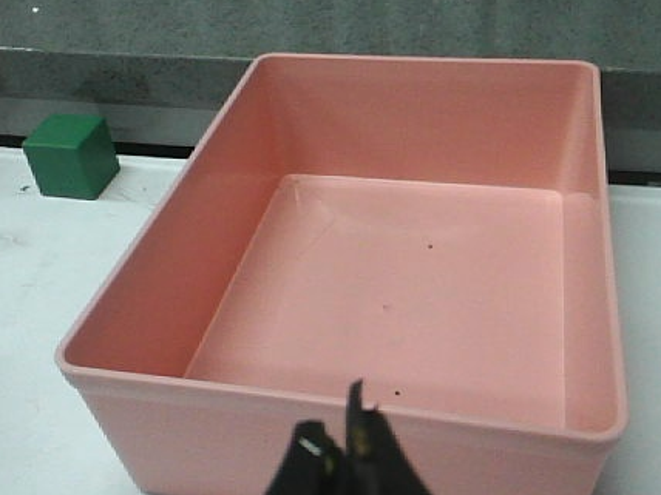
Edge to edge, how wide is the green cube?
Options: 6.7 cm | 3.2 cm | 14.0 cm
6.7 cm
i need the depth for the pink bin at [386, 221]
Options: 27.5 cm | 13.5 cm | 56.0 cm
56.0 cm
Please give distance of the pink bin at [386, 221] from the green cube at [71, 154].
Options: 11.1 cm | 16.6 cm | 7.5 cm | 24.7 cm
24.7 cm
